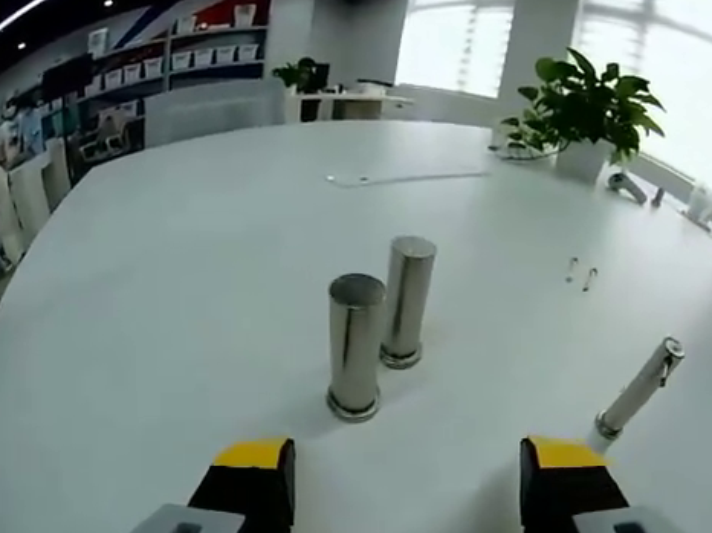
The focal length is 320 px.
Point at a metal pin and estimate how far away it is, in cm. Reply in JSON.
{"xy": [355, 293], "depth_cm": 10.6}
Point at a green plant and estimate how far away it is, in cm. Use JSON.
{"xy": [579, 104], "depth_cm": 61.1}
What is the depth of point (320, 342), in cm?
17.3
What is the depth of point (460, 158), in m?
0.596
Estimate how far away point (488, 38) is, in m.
2.325
